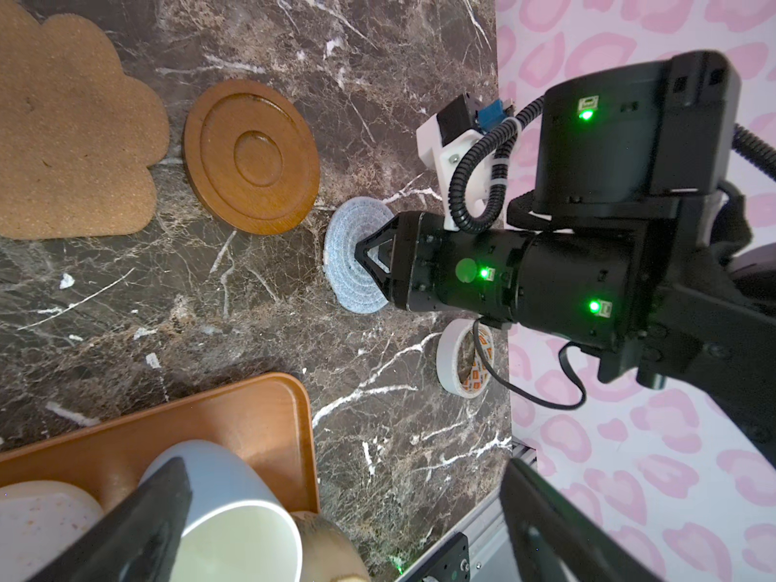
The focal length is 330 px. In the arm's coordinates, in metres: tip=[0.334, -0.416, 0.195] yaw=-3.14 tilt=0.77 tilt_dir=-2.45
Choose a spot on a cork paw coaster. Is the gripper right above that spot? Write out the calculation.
Cork paw coaster: at (35, 126)
Spot straight below the gripper: (189, 363)
Offset right in the picture: about -0.082 m
Offset up in the picture: about 0.137 m
Picture right, in the arm's axes = (cos(yaw), sin(yaw)) = (cos(-3.14), sin(-3.14)) = (-1.000, -0.002)
Picture up, in the arm's axes = (-sin(yaw), cos(yaw)) = (0.002, -1.000)
Move = offset right * picture right + offset up * picture up = -0.082 * (-1.000, -0.002) + 0.137 * (0.002, -1.000) = (0.082, -0.137) m
New position = tip + move = (0.334, -0.416) + (0.082, -0.137) = (0.416, -0.553) m
Distance to move = sqrt(0.082^2 + (-0.137)^2) = 0.160 m
Lined up (within 0.02 m)? 0.160 >= 0.02, so no
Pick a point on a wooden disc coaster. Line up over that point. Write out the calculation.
Wooden disc coaster: at (250, 156)
Spot straight below the gripper: (189, 363)
Offset right in the picture: about 0.042 m
Offset up in the picture: about 0.148 m
Picture right, in the arm's axes = (cos(yaw), sin(yaw)) = (cos(-3.14), sin(-3.14)) = (-1.000, -0.002)
Picture up, in the arm's axes = (-sin(yaw), cos(yaw)) = (0.002, -1.000)
Move = offset right * picture right + offset up * picture up = 0.042 * (-1.000, -0.002) + 0.148 * (0.002, -1.000) = (-0.042, -0.148) m
New position = tip + move = (0.334, -0.416) + (-0.042, -0.148) = (0.292, -0.564) m
Distance to move = sqrt((-0.042)^2 + (-0.148)^2) = 0.154 m
Lined up before the move (within 0.02 m)? 0.154 >= 0.02, so no
